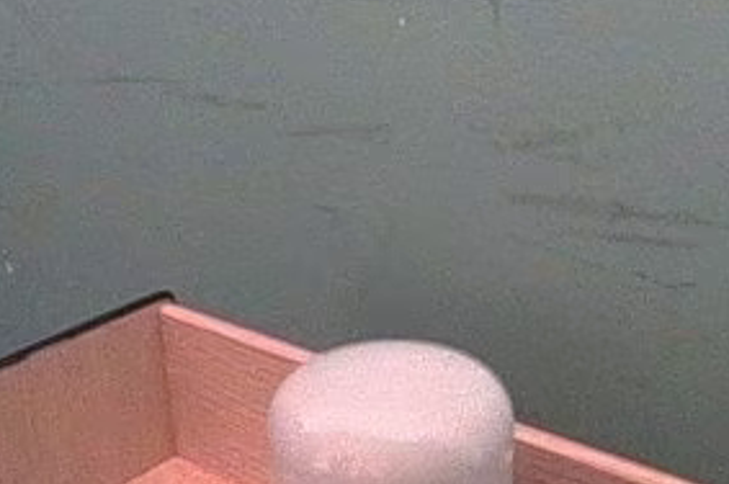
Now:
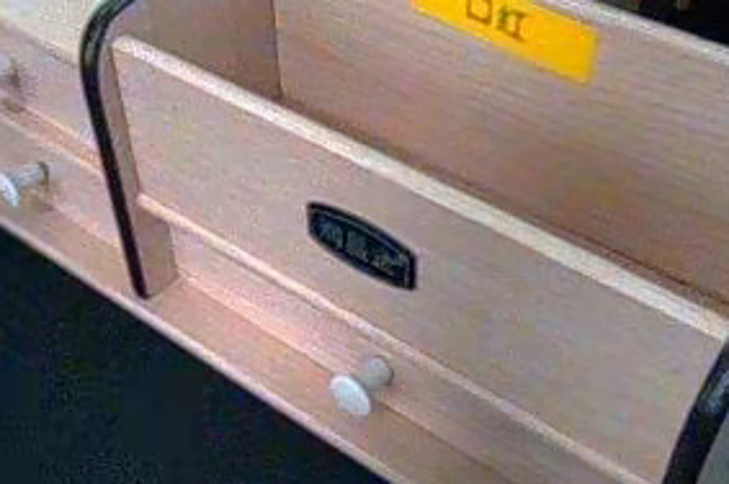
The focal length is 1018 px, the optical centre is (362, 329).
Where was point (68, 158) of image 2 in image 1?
out of view
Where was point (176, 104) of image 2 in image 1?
out of view
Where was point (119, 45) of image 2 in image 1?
out of view
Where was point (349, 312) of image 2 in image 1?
out of view
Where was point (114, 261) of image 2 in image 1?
out of view
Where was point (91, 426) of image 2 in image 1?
out of view
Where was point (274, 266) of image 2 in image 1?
out of view
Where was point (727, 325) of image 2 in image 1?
out of view
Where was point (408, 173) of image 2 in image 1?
out of view
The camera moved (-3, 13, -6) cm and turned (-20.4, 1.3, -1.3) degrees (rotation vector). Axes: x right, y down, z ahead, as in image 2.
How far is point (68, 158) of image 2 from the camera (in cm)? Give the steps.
Match in image 1: out of view, so can't triangulate
Depth by eye ≈ 29.4 cm
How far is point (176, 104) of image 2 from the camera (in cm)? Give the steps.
Match in image 1: out of view, so can't triangulate
Depth by eye ≈ 23.9 cm
